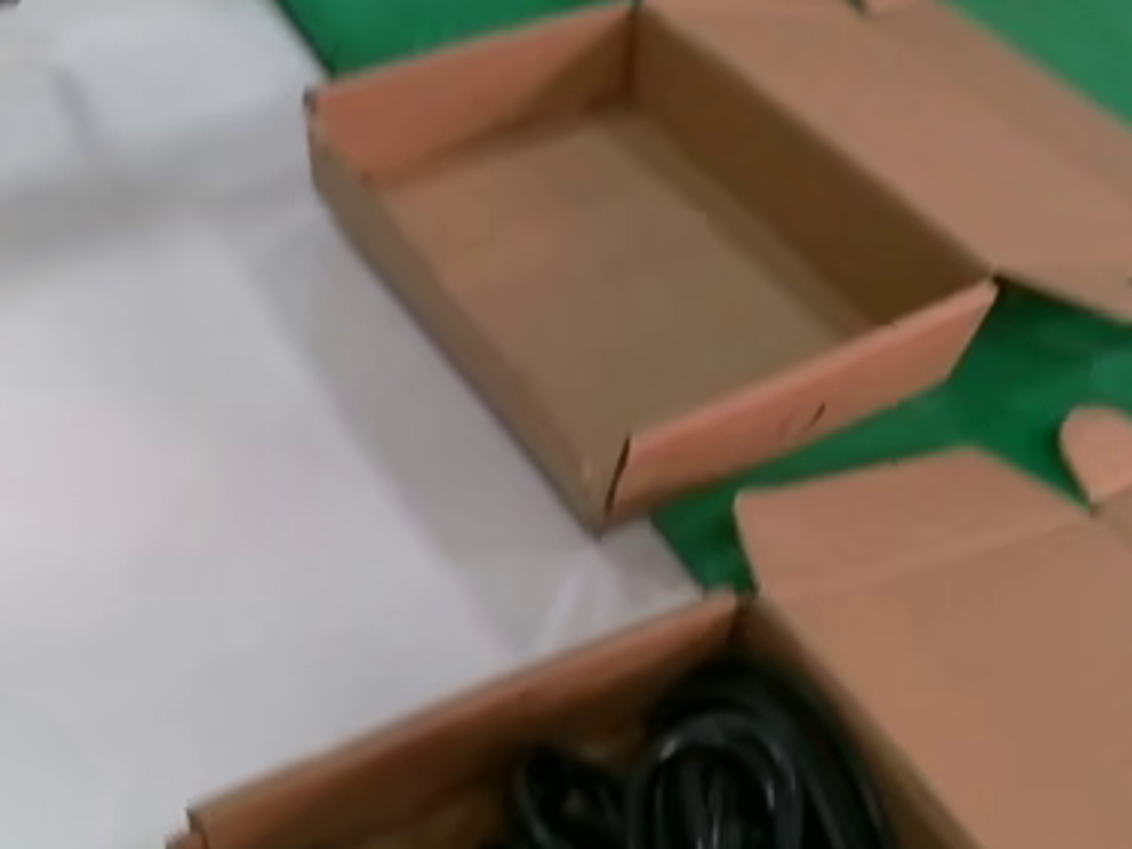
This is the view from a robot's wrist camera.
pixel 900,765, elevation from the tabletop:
4.9 centimeters
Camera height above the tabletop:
34.1 centimeters
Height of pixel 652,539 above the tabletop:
0.0 centimeters
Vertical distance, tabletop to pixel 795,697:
4.4 centimeters
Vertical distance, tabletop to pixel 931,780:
4.9 centimeters
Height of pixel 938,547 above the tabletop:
1.7 centimeters
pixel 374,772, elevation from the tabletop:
4.3 centimeters
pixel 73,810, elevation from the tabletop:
0.0 centimeters
